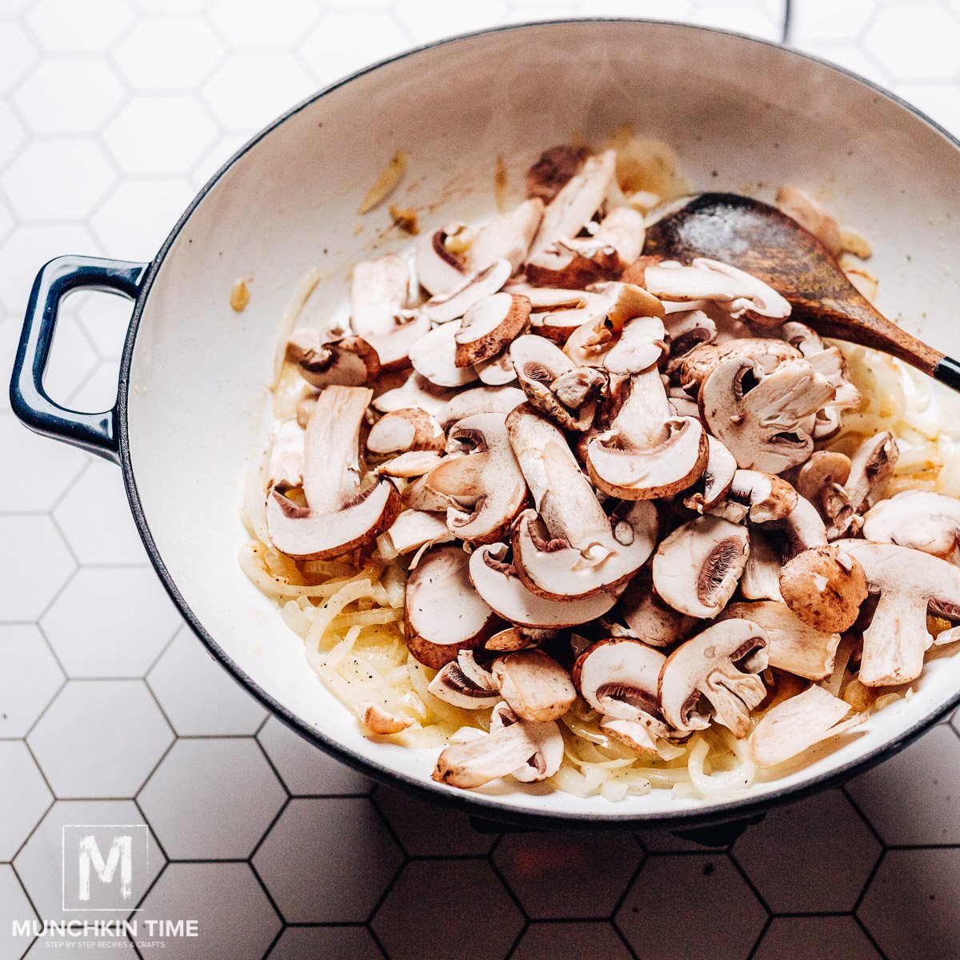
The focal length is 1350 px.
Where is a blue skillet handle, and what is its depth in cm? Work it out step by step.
Position in the image: (42, 341)
Endpoints: (56, 438), (77, 256)
Apparent size = √((77 − 56)² + (438 − 256)²) = 183 px
Real size ≈ 6.0 cm
Distance = focal length × real size / apparent size = 1350 × 6.0 / 183 = 44.3 cm
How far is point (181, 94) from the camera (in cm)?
63.6
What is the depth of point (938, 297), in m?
0.49
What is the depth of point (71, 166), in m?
0.63
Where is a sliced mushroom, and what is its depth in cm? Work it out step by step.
Position in the image: (570, 520)
Endpoints: (513, 411), (606, 590)
Apparent size = √((606 − 513)² + (590 − 411)²) = 202 px
Real size ≈ 6.2 cm
Distance = focal length × real size / apparent size = 1350 × 6.2 / 202 = 41.4 cm
